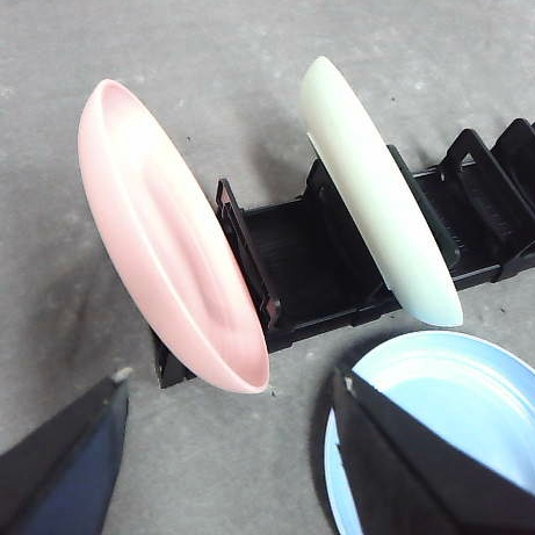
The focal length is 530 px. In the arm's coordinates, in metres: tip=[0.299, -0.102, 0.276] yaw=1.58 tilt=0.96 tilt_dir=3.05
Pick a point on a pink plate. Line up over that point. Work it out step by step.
Pink plate: at (138, 236)
Where the gripper would land: (183, 528)
Offset right in the picture ~ -0.032 m
Offset up in the picture ~ 0.087 m
Picture right, in the arm's axes = (cos(yaw), sin(yaw)) = (cos(1.58), sin(1.58)) = (-0.009, 1.000)
Picture up, in the arm's axes = (-sin(yaw), cos(yaw)) = (-1.000, -0.009)
Move = offset right * picture right + offset up * picture up = -0.032 * (-0.009, 1.000) + 0.087 * (-1.000, -0.009) = (-0.087, -0.033) m
Goal = tip + move = (0.299, -0.102) + (-0.087, -0.033) = (0.212, -0.135) m
Length of the move = sqrt((-0.087)**2 + (-0.033)**2) = 0.093 m
Lined up before moving (within 0.02 m)? 0.093 >= 0.02, so no
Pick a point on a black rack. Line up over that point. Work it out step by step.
Black rack: at (505, 210)
Where the gripper would land: (183, 528)
Offset right in the picture ~ 0.249 m
Offset up in the picture ~ 0.227 m
Picture right, in the arm's axes = (cos(yaw), sin(yaw)) = (cos(1.58), sin(1.58)) = (-0.009, 1.000)
Picture up, in the arm's axes = (-sin(yaw), cos(yaw)) = (-1.000, -0.009)
Move = offset right * picture right + offset up * picture up = 0.249 * (-0.009, 1.000) + 0.227 * (-1.000, -0.009) = (-0.229, 0.247) m
Goal = tip + move = (0.299, -0.102) + (-0.229, 0.247) = (0.070, 0.145) m
Length of the move = sqrt((-0.229)**2 + 0.247**2) = 0.337 m
Lined up before moving (within 0.02 m)? 0.337 >= 0.02, so no
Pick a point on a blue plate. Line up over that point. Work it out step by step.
Blue plate: at (456, 381)
Where the gripper would land: (183, 528)
Offset right in the picture ~ 0.204 m
Offset up in the picture ~ 0.102 m
Picture right, in the arm's axes = (cos(yaw), sin(yaw)) = (cos(1.58), sin(1.58)) = (-0.009, 1.000)
Picture up, in the arm's axes = (-sin(yaw), cos(yaw)) = (-1.000, -0.009)
Move = offset right * picture right + offset up * picture up = 0.204 * (-0.009, 1.000) + 0.102 * (-1.000, -0.009) = (-0.104, 0.203) m
Goal = tip + move = (0.299, -0.102) + (-0.104, 0.203) = (0.195, 0.101) m
Length of the move = sqrt((-0.104)**2 + 0.203**2) = 0.228 m
Lined up before moving (within 0.02 m)? 0.228 >= 0.02, so no
